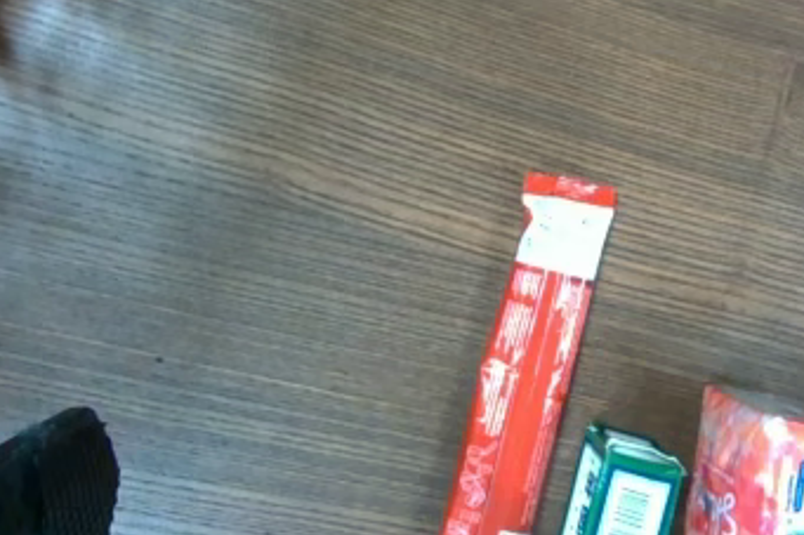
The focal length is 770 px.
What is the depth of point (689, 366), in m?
0.264
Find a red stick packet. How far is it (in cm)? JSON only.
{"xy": [571, 203], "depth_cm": 25.3}
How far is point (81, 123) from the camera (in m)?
0.244
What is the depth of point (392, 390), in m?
0.250
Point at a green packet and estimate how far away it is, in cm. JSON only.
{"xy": [628, 479], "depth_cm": 22.4}
